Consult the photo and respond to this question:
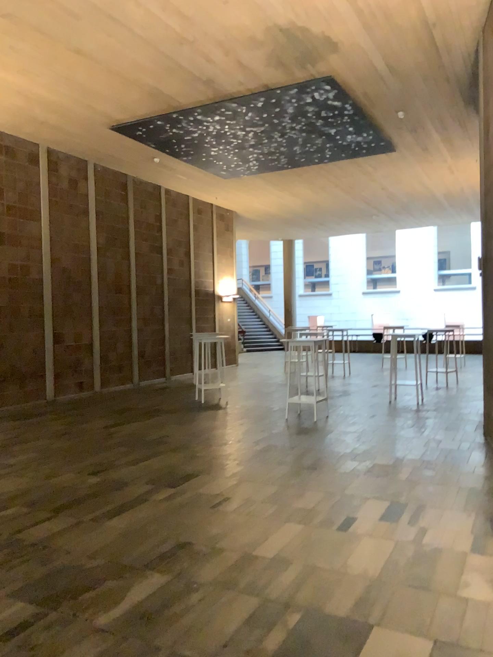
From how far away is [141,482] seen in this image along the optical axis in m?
4.94

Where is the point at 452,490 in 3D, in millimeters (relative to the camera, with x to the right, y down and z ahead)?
(1709, 1369, 4566)

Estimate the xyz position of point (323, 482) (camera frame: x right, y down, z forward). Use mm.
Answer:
(676, 1387, 4855)

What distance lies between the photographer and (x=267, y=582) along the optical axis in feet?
10.3

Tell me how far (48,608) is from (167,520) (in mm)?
1280

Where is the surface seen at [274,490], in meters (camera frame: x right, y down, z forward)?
(0.23, 1.41, 4.71)

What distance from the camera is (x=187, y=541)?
3709mm

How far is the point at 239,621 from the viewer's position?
2.73 meters

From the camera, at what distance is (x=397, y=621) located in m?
2.71

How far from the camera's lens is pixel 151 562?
11.2 ft

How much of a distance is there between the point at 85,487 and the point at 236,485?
133cm

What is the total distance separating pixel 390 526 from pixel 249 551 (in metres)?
1.08

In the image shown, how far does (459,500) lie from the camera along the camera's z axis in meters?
4.36

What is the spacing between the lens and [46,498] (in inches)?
179

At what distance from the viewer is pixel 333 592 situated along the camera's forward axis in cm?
300
